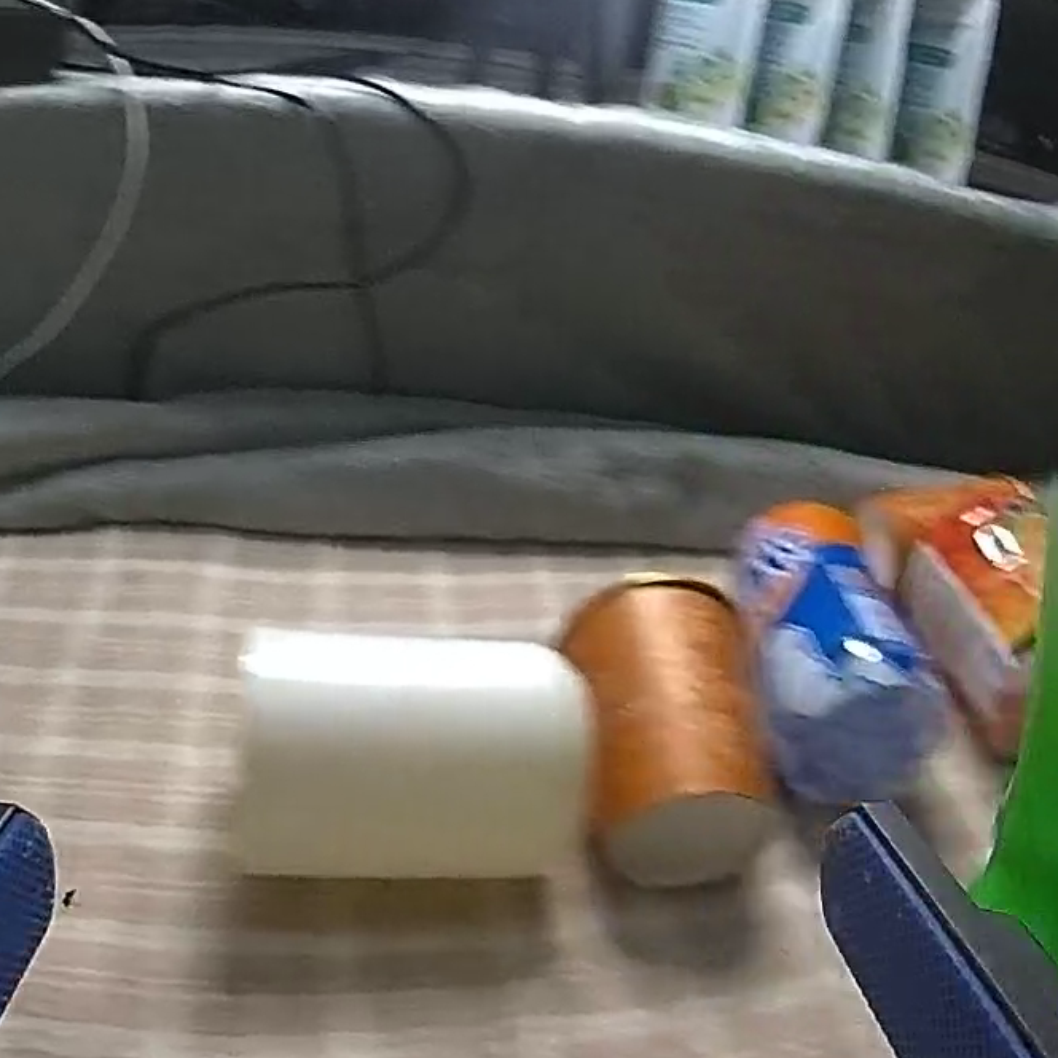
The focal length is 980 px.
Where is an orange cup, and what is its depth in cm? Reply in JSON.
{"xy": [666, 727], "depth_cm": 28.0}
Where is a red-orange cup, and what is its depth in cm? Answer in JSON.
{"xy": [969, 591], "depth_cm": 36.3}
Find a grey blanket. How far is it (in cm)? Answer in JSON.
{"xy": [300, 464], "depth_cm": 44.4}
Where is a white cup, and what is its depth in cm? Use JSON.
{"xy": [403, 759], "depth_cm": 25.1}
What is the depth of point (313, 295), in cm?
44.9
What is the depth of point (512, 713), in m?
0.261
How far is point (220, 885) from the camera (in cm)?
27.4
